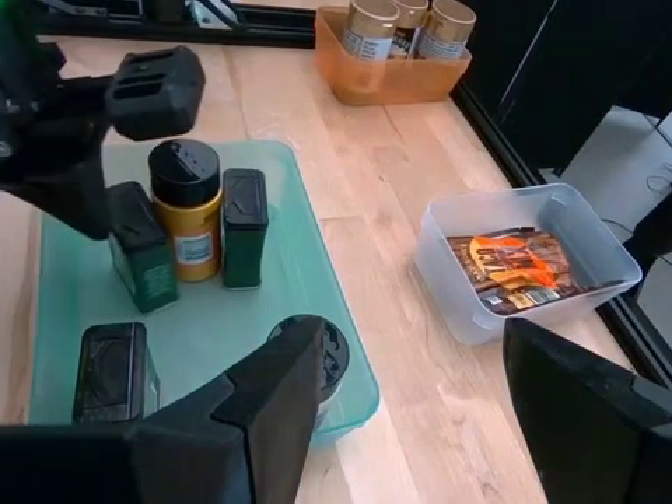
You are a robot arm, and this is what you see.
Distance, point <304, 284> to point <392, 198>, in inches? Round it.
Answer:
about 6 in
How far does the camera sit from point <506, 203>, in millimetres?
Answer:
about 437 mm
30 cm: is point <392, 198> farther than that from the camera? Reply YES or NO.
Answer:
YES
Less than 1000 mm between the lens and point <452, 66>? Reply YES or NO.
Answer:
YES
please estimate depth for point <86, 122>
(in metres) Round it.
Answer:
about 0.23 m
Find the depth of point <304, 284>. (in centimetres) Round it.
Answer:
about 40 cm
